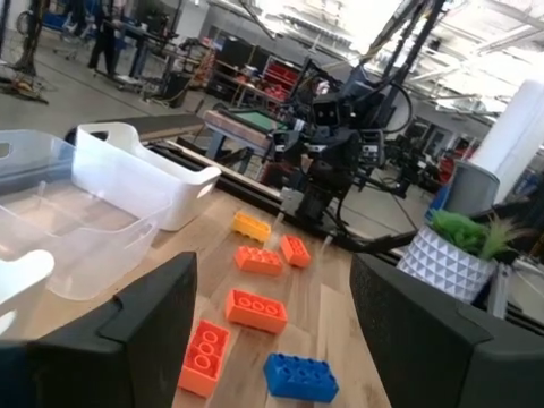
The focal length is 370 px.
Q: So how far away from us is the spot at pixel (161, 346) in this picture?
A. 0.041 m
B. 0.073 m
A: B
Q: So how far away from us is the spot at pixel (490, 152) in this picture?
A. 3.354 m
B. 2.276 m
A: A
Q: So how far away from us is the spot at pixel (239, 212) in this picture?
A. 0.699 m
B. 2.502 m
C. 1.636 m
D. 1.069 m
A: A
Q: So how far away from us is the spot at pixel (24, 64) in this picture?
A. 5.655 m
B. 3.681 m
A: B
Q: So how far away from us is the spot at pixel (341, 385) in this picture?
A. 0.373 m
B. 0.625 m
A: A
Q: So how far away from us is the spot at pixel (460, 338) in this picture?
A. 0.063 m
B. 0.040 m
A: A
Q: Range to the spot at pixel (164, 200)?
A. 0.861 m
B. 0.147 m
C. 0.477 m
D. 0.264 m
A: C
